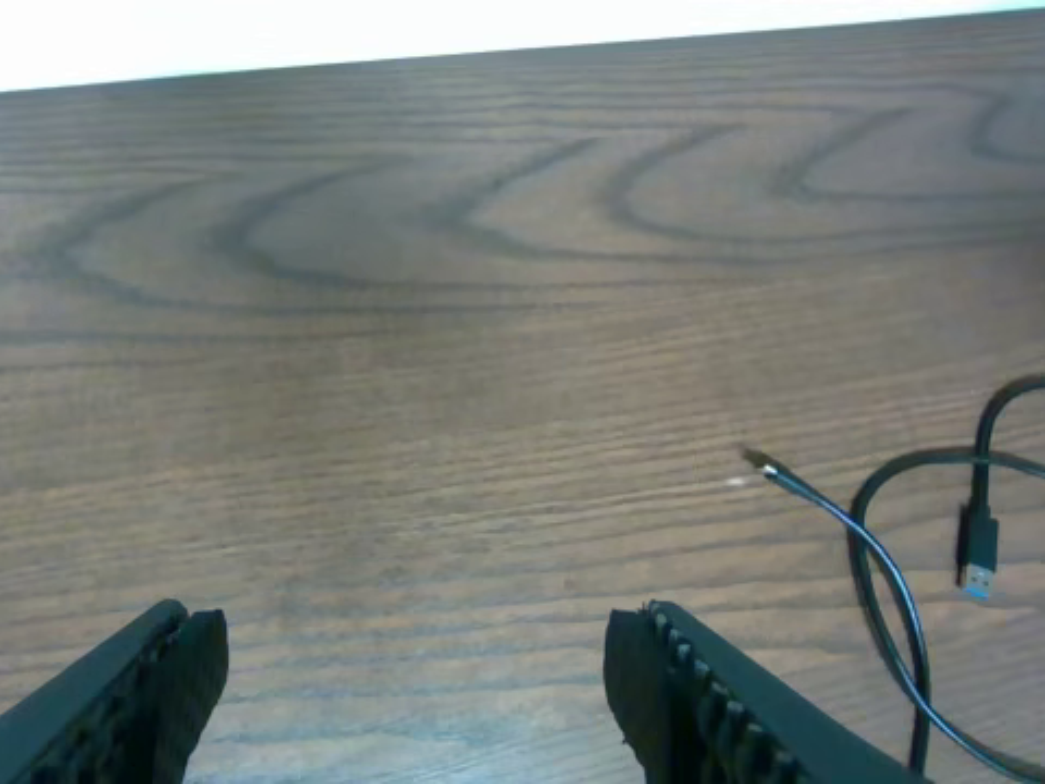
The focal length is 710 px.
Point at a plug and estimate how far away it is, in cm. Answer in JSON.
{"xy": [976, 541], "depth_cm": 34.6}
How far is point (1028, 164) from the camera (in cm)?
42.3
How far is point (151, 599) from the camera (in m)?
0.302
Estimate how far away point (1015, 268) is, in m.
0.400
